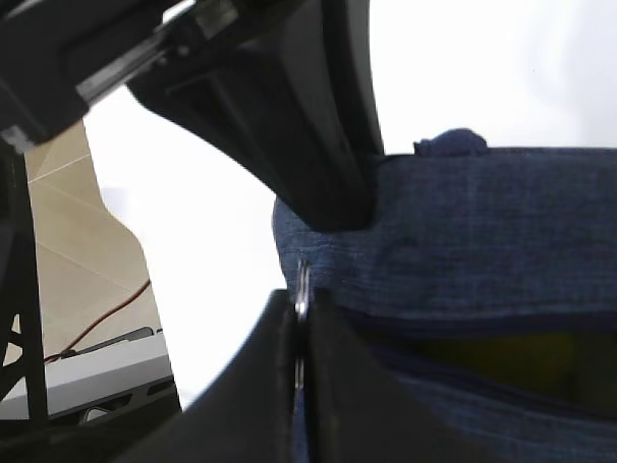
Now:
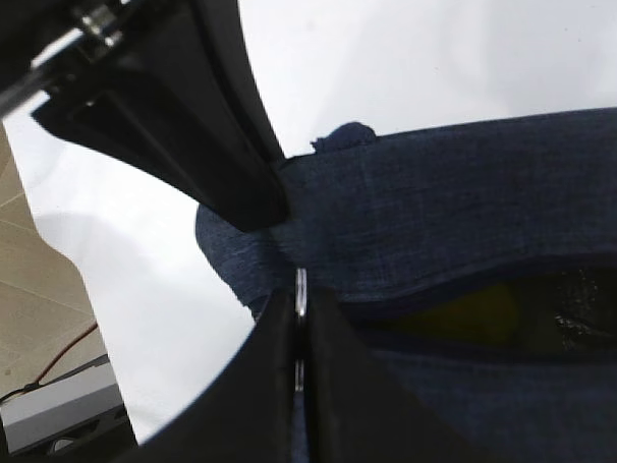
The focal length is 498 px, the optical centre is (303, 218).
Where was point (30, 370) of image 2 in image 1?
[63, 337]
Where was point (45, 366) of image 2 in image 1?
[78, 334]
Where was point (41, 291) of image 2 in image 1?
[82, 260]
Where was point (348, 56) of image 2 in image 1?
[439, 49]
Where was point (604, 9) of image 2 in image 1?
out of view
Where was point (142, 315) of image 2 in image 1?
[200, 296]
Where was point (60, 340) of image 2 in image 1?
[95, 310]
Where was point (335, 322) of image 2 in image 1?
on the gripper
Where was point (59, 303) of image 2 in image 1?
[98, 274]
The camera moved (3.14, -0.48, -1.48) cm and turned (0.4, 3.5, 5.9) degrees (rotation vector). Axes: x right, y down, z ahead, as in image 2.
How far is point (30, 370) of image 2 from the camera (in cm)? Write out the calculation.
In image 1: (63, 337)
Lens distortion: small
Corrected for the turn = (63, 337) rotated by (-0.4, -3.5, -5.9) degrees = (38, 371)
Disparity in x = 38 - 30 = 8 px, too small to triangulate
Depth ≈ 136.5 cm
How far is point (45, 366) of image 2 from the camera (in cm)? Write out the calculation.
In image 1: (78, 334)
Lens distortion: small
Corrected for the turn = (78, 334) rotated by (-0.4, -3.5, -5.9) degrees = (54, 366)
Disparity in x = 54 - 45 = 9 px, too small to triangulate
Depth ≈ 134.5 cm
